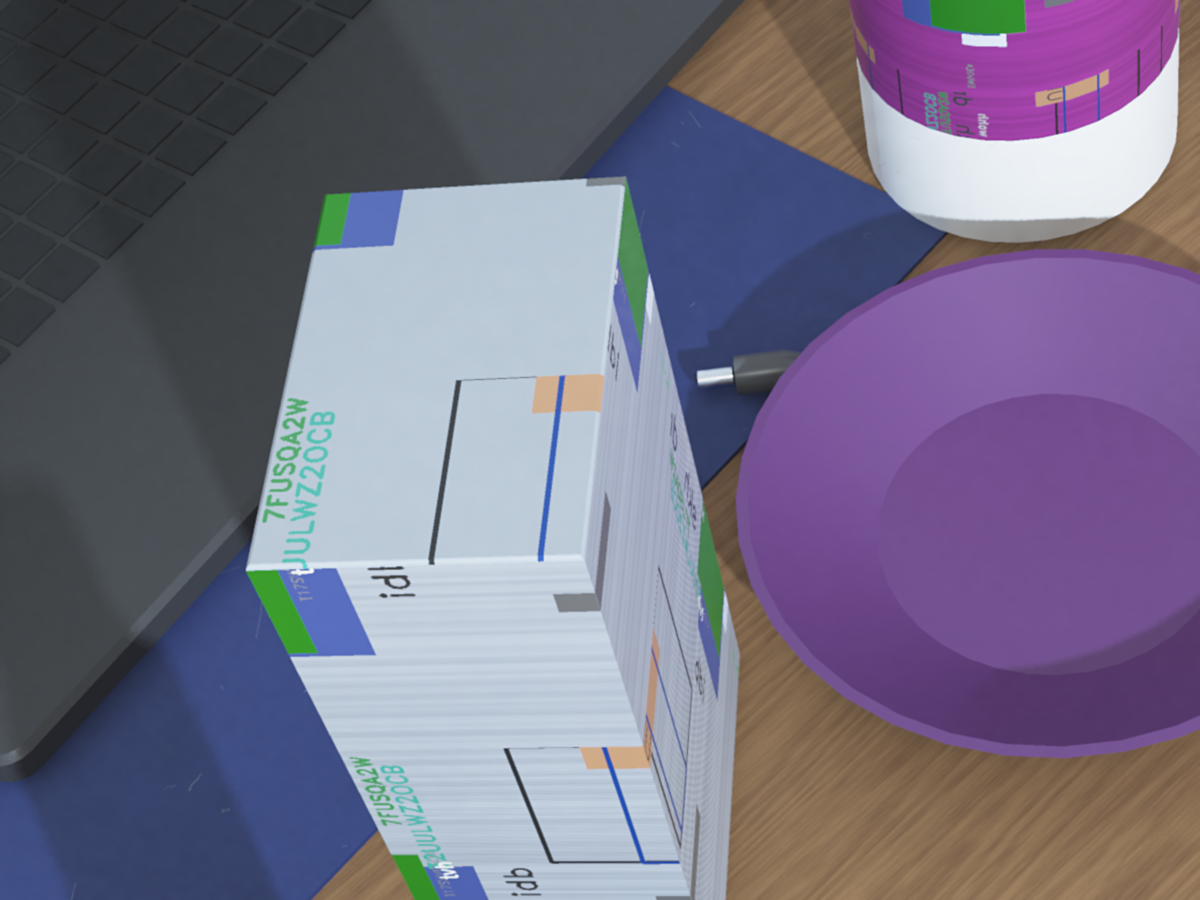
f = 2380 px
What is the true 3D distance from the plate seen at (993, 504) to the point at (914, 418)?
The distance separating the plate seen at (993, 504) and the point at (914, 418) is roughly 3.3 centimeters.

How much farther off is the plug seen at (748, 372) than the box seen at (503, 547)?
Behind the box seen at (503, 547), at a greater camera distance, sits the plug seen at (748, 372), by 22.7 centimeters.

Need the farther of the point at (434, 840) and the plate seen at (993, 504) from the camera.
Ranking the point at (434, 840) and the plate seen at (993, 504) by depth, the farther comes out as the plate seen at (993, 504).

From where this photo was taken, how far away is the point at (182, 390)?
Looking through the camera, the point at (182, 390) is about 66.6 centimeters away.

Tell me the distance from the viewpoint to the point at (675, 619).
The camera's distance to the point at (675, 619) comes out to 49.8 centimeters.

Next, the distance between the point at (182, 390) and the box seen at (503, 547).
Measured point to point, the point at (182, 390) and the box seen at (503, 547) are 27.7 centimeters apart.

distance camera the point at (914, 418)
The point at (914, 418) sits 62.4 centimeters from the camera.

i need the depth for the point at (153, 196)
The camera sees the point at (153, 196) at a depth of 71.5 centimeters.

